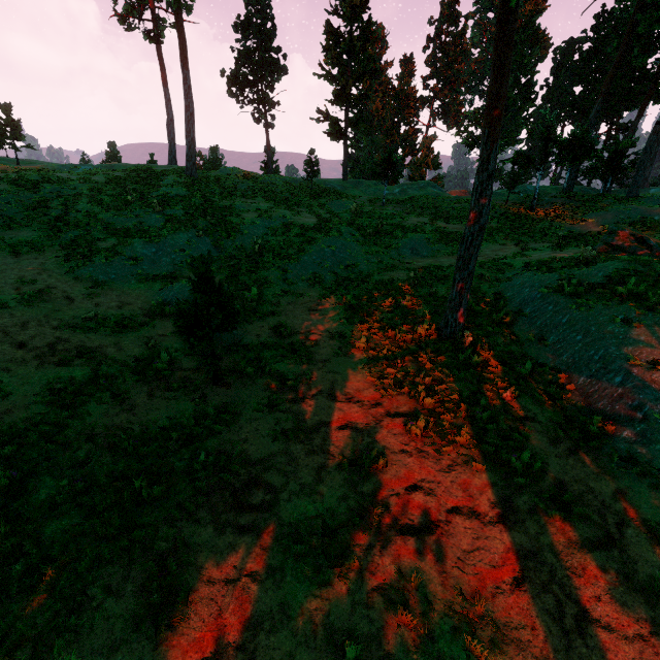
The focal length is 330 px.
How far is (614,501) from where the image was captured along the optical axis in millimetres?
6430

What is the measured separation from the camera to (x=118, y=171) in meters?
30.6

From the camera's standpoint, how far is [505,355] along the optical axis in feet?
34.4

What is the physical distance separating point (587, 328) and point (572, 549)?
6.59 metres

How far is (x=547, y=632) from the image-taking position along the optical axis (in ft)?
15.4

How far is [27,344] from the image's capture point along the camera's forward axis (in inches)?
373

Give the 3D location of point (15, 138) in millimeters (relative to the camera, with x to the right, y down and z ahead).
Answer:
(-35148, -21412, 36938)

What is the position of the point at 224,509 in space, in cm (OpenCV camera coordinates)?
(-192, 327, 600)

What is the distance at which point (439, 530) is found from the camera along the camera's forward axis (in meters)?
5.98

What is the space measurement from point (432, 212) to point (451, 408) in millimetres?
24382

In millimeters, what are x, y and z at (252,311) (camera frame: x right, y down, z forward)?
(-3143, -728, 13320)

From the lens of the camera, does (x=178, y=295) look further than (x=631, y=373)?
Yes

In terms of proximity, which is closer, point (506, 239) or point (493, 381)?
point (493, 381)

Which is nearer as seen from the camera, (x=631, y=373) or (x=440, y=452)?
(x=440, y=452)

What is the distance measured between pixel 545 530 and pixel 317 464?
437 cm

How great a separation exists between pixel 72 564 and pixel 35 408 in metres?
4.24

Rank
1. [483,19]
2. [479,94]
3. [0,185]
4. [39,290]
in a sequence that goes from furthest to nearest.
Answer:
[479,94] > [483,19] > [0,185] > [39,290]

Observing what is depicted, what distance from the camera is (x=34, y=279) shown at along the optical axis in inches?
512

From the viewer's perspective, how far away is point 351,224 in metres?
22.0

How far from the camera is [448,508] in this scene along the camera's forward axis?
6.35 m

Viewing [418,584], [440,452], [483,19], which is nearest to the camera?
[418,584]

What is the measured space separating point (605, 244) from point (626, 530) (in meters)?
15.8

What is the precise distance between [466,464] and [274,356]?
6290mm
